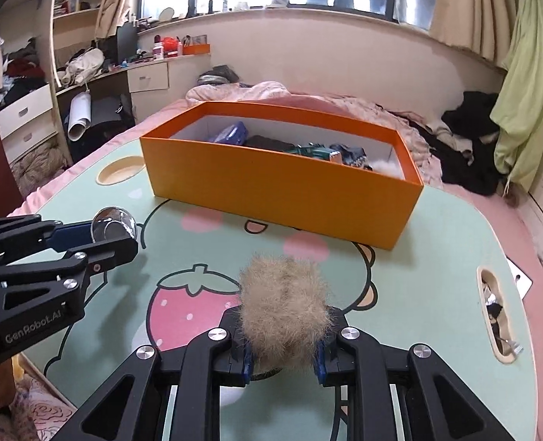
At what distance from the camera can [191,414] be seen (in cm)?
4.2

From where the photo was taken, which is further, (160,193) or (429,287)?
(160,193)

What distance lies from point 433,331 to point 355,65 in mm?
1385

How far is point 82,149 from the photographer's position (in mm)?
1242

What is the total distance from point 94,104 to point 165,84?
732mm

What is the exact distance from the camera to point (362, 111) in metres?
0.938

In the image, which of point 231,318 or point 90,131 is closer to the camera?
point 231,318

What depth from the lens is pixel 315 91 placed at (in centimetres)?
125.8

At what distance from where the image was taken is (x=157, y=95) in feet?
3.837

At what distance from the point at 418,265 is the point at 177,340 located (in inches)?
7.51

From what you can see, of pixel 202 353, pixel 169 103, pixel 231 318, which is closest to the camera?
pixel 202 353

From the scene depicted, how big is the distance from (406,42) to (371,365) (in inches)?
57.70

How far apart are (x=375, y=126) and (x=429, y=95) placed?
1235 millimetres

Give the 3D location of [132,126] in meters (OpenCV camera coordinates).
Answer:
(-0.961, -0.655, 1.350)

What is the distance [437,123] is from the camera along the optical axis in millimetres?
962

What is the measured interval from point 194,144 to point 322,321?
151 millimetres

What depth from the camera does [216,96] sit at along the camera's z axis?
1.005 metres

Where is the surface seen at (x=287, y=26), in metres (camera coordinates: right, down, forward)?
(0.082, -1.128, 1.045)

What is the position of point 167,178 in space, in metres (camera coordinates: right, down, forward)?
(-0.096, -0.039, 0.205)

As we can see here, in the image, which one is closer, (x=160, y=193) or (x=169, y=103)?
(x=160, y=193)

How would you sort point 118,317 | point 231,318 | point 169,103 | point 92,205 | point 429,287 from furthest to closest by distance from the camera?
point 169,103, point 92,205, point 429,287, point 118,317, point 231,318

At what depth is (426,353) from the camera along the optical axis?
0.195 feet

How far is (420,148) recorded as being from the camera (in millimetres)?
768
